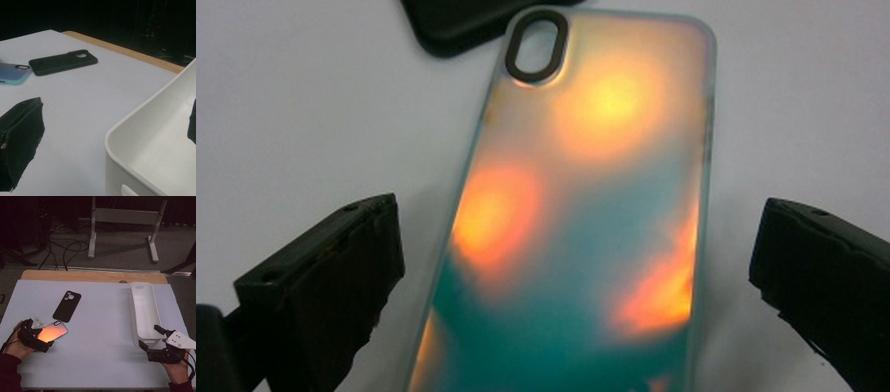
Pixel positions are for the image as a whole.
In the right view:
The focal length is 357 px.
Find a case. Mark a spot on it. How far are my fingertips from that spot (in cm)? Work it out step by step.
Where the fingertips would meet: pixel (573, 219), depth ≈ 11.4 cm
Case: pixel (589, 203), depth ≈ 11.3 cm
Forward = object depth − fingertip depth = 11.3 − 11.4 = -0.1 cm
Right of the fingertips ≈ 0.5 cm
Down from the fingertips ≈ -0.5 cm
Straight-line distance = √(forward² + right² + down²) = √((-0.1)² + 0.5² + (-0.5)²) = 0.7 cm
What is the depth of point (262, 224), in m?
0.125
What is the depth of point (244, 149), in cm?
13.5
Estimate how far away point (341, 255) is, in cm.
6.7
